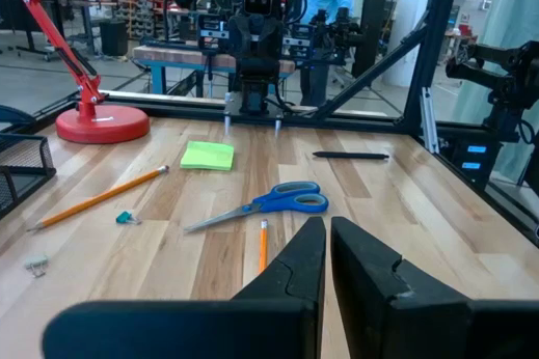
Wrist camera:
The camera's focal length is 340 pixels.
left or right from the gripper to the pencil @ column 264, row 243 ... Left
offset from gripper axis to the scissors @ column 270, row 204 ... Left by 0.05 m, then down by 0.13 m
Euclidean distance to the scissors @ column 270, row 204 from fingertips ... 0.32 m
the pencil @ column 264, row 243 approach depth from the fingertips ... 0.22 m
